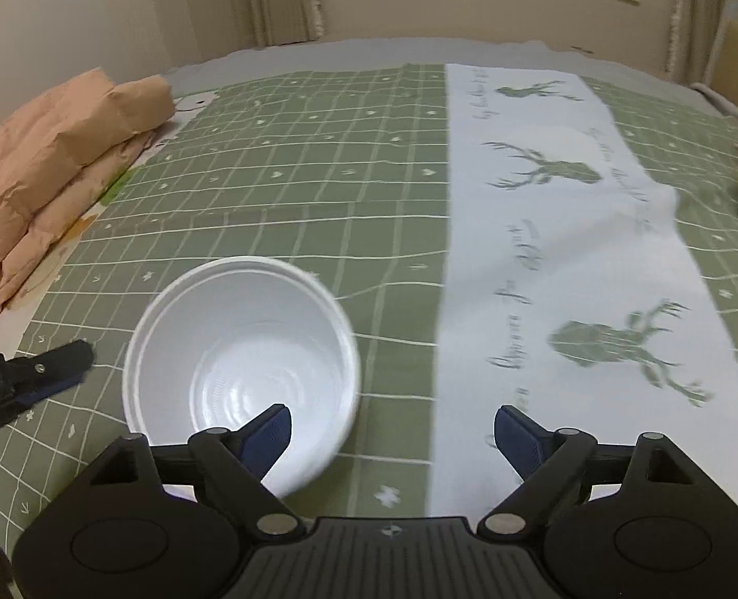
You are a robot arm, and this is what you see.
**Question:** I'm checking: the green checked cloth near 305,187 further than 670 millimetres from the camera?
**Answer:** no

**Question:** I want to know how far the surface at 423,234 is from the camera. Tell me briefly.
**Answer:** Somewhere near 364 millimetres.

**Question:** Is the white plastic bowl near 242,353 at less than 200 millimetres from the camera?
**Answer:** no

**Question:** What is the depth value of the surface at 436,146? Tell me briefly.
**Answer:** Roughly 498 millimetres from the viewpoint.

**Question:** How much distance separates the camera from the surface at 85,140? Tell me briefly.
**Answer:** That's 496 millimetres.

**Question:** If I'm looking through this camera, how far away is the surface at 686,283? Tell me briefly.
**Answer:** The depth is 303 millimetres.

